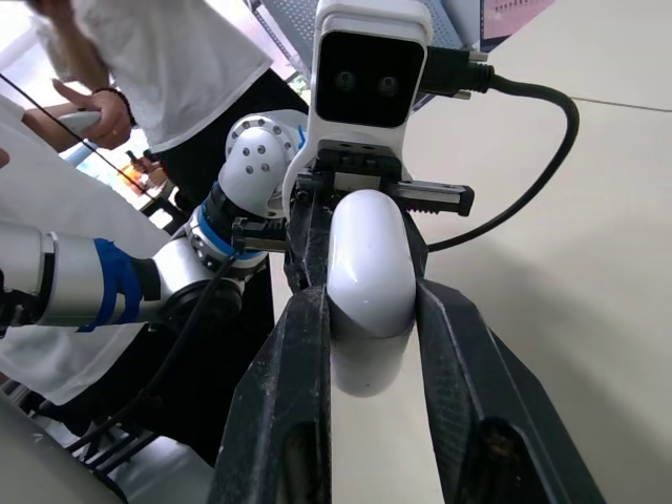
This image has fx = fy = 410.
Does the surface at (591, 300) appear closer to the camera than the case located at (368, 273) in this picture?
No.

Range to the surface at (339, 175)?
Depth: 17.2 cm.

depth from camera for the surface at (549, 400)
The camera is 6.2 cm from the surface at (549, 400).

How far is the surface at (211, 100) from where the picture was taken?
Somewhere near 95.8 cm.

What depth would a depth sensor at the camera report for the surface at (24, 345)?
I'd estimate 65.9 cm.

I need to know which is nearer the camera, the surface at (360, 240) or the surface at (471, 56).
The surface at (360, 240) is closer.

